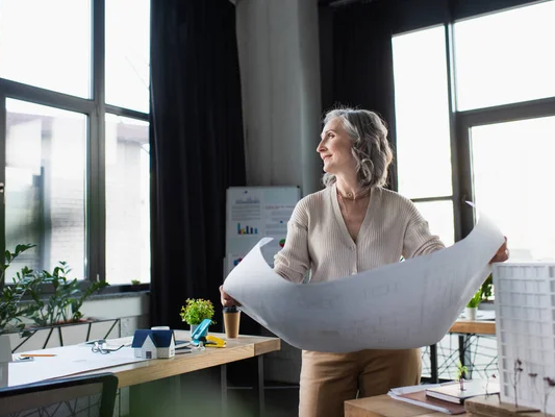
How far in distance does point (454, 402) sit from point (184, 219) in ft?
11.6

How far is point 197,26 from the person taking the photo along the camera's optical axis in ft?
16.5

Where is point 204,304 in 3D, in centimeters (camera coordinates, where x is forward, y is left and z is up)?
(263, 34, -45)

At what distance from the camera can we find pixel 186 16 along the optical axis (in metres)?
4.90

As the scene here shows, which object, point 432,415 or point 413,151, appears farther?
point 413,151

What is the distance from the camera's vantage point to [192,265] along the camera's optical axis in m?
4.62

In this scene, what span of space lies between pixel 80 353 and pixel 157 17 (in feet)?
10.8

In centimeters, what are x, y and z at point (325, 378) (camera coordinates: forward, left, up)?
(159, -13, -48)

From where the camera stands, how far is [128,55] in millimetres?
4604

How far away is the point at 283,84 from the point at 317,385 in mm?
4040

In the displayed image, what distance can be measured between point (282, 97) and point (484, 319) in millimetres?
2841

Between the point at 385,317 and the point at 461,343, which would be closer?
the point at 385,317

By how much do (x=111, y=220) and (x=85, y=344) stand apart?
6.76ft

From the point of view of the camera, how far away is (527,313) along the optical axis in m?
0.90

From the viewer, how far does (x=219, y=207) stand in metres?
4.99

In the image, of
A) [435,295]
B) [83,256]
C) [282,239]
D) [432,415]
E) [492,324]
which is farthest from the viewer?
[282,239]

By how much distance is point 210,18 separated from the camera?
5.18 m

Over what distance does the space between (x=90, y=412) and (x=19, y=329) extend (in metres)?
0.33

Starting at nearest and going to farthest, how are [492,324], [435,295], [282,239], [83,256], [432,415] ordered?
[435,295] → [432,415] → [492,324] → [83,256] → [282,239]

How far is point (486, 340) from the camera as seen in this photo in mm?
4493

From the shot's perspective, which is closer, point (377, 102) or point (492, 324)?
point (492, 324)

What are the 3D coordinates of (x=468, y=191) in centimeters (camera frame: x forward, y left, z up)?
(479, -160, 14)

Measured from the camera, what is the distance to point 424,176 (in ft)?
16.5
